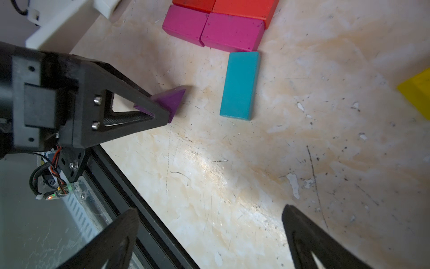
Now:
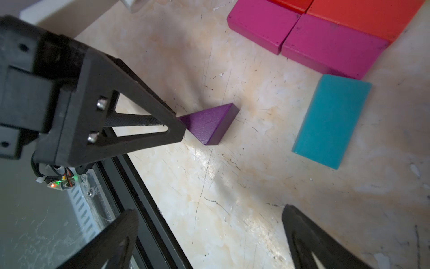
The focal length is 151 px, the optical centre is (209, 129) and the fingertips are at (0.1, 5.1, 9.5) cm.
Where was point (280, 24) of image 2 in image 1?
[197, 23]
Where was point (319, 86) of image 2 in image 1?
[228, 62]
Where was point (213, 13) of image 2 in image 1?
[156, 25]
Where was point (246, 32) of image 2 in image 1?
[177, 34]
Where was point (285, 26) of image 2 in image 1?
[200, 24]
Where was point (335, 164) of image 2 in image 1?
[245, 115]
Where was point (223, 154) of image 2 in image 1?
[178, 133]
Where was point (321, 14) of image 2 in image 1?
[220, 10]
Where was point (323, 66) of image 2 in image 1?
[229, 47]
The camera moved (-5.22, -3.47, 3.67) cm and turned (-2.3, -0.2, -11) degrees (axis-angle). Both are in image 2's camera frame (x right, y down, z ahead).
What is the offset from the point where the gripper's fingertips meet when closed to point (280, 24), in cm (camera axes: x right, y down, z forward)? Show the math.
In image 1: (197, 23)
Lens distortion: small
With the camera's turn undone = (197, 23) rotated by (2.3, 0.2, 11) degrees = (219, 13)
Parallax in x = 219 - 280 = -61 px
Pixels from centre = 219 - 209 = 10 px
Depth = (focal length * move right - pixels from centre * move ahead) / parallax = (151 * (-5.22) - 10 * 3.67) / (-61) = (-788.22 - 36.7) / (-61) = -824.92 / (-61) = 13.5 cm
Right of the camera ~ 6.4 cm
Down from the camera ~ -8.7 cm
From the fingertips = (right, down, depth) - fingertips = (6.4, -8.7, 13.5) - (0.1, 5.1, 9.5) = (6.3, -13.8, 4.0) cm
Between the fingers? no
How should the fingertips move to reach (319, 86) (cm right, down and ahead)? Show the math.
In image 1: (228, 62)
Lens distortion: small
With the camera's turn undone = (228, 62) rotated by (2.3, 0.2, 11) degrees = (242, 60)
Parallax in x = 242 - 319 = -77 px
Pixels from centre = 242 - 209 = 33 px
Depth = (focal length * move right - pixels from centre * move ahead) / parallax = (151 * (-5.22) - 33 * 3.67) / (-77) = (-788.22 - 121.11) / (-77) = -909.33 / (-77) = 11.8 cm
Right of the camera ~ 8.6 cm
Down from the camera ~ -3.1 cm
From the fingertips = (right, down, depth) - fingertips = (8.6, -3.1, 11.8) - (0.1, 5.1, 9.5) = (8.5, -8.2, 2.3) cm
Between the fingers? no
